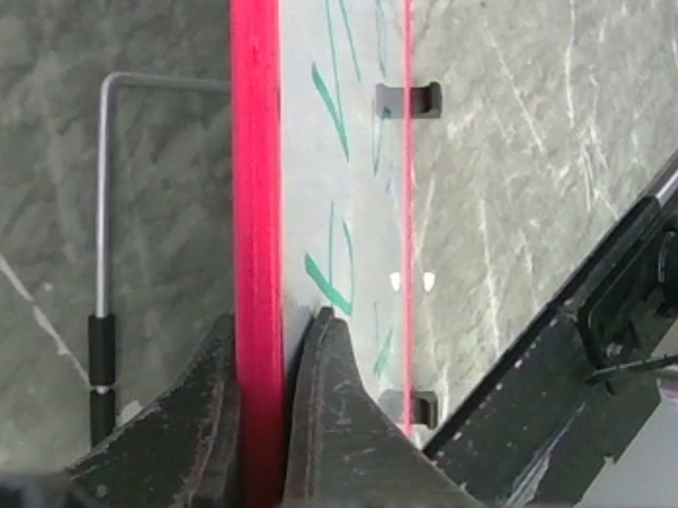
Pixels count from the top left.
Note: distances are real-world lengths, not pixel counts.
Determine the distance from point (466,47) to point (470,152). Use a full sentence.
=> Measured point to point, point (466,47) and point (470,152) are 5.6 centimetres apart.
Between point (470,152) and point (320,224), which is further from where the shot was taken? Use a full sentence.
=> For point (320,224) versus point (470,152), the deeper object is point (470,152).
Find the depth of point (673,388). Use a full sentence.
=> Point (673,388) sits 60.3 centimetres from the camera.
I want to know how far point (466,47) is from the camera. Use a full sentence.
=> From the lens, point (466,47) is about 45.1 centimetres away.
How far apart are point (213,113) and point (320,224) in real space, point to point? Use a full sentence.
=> Point (213,113) and point (320,224) are 22.9 centimetres apart.
